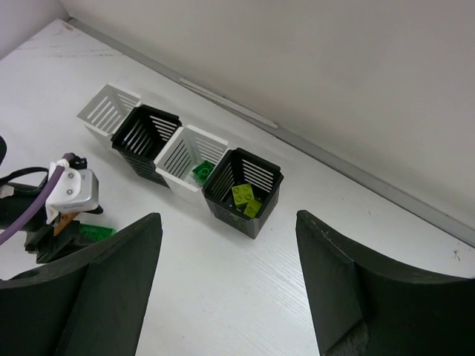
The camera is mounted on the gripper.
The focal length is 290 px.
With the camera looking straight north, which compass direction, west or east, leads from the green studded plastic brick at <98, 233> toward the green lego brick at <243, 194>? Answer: East
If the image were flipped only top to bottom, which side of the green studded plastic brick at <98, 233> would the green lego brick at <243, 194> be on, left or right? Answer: Right
